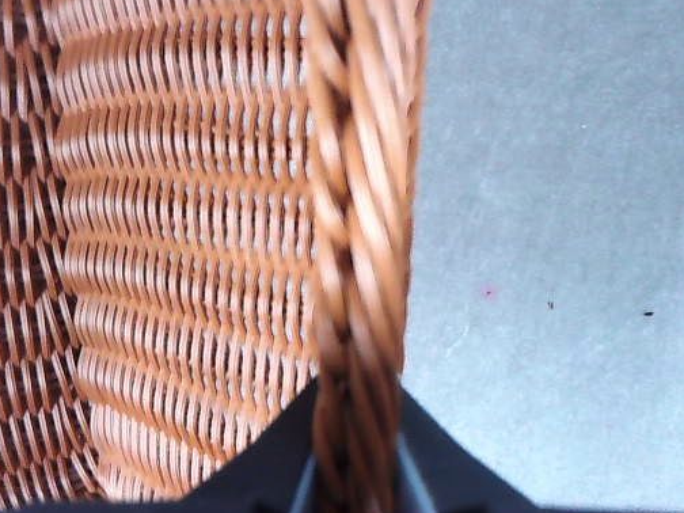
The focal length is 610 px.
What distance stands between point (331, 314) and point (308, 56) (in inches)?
1.49

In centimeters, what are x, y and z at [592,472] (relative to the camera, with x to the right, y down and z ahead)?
(14.3, 12.4, 34.4)

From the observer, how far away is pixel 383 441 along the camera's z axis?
3.70 inches

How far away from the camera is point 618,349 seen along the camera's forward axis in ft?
1.150

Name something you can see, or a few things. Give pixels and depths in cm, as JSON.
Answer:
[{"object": "brown wicker basket", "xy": [162, 216], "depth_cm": 20.9}]

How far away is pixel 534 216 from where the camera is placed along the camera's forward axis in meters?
0.376

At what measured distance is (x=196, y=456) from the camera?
201 mm

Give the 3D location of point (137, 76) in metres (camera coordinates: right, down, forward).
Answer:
(-0.069, -0.060, 0.210)

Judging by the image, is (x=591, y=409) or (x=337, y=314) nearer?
(x=337, y=314)

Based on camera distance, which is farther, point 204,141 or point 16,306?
point 16,306

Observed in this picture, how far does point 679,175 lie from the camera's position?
0.355m

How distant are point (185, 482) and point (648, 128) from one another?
323 mm

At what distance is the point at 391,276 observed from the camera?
3.53 inches

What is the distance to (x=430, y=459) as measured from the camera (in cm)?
9.1

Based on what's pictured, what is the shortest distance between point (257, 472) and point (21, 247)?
0.651ft

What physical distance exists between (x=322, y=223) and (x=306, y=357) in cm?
8.4

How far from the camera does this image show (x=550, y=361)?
0.360 meters

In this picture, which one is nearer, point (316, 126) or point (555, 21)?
point (316, 126)
